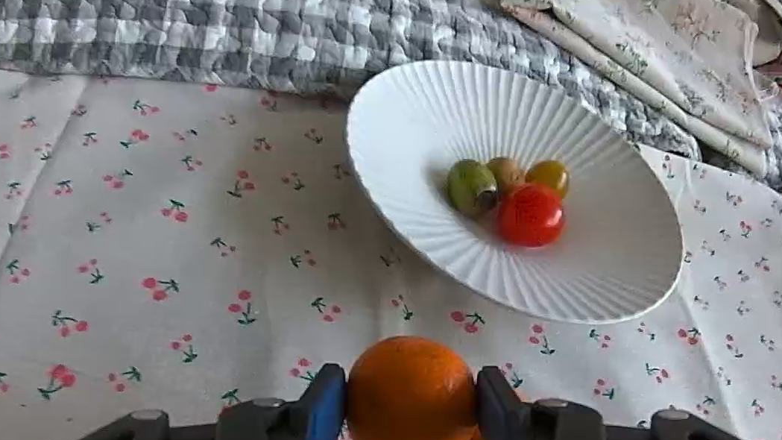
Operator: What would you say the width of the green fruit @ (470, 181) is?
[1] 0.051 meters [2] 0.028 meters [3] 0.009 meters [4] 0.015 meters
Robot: [2]
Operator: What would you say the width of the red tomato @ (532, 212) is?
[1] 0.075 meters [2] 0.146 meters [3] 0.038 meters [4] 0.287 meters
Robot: [3]
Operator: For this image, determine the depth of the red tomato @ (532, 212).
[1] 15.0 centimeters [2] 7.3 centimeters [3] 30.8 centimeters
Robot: [3]
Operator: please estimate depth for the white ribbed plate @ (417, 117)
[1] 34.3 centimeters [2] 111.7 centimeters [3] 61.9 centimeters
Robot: [1]
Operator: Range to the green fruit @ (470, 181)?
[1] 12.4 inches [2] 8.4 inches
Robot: [1]
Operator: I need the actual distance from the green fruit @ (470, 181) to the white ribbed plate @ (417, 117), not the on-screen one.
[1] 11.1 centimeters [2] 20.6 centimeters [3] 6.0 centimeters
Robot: [3]
